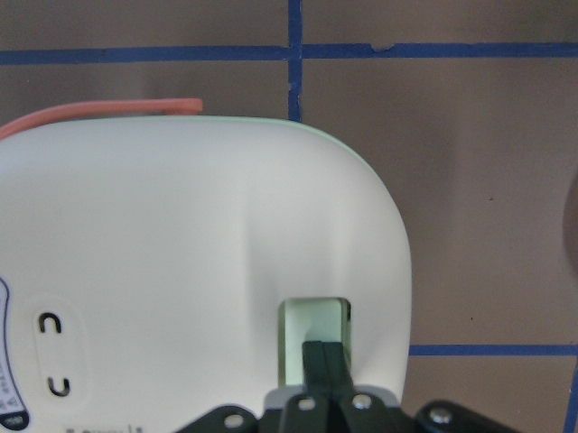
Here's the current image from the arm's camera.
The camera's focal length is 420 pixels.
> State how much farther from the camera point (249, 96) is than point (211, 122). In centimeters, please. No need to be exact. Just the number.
14
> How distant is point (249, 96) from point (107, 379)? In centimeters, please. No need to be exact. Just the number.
21
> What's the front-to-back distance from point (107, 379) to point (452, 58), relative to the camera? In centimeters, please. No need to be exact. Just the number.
12
